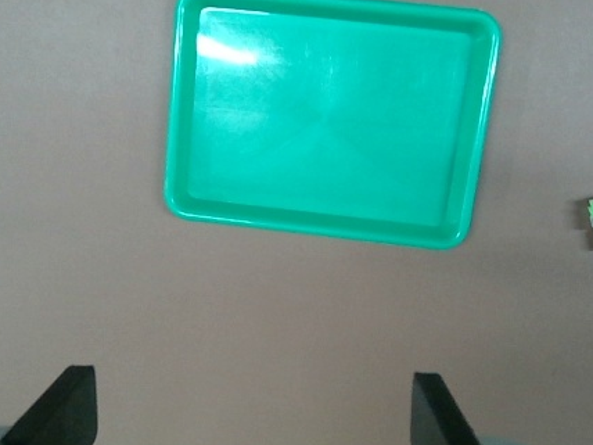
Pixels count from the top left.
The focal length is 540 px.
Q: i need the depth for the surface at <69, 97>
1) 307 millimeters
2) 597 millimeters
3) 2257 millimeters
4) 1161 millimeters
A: 2
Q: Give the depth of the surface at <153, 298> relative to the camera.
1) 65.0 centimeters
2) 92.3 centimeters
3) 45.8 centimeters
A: 1
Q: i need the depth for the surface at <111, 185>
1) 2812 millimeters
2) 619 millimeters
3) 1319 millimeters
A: 2
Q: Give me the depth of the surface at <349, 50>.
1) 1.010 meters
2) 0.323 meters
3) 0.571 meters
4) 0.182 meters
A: 3
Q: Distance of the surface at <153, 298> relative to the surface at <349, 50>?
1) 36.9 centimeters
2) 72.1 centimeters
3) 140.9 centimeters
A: 1
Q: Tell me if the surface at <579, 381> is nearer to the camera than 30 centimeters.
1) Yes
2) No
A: 2
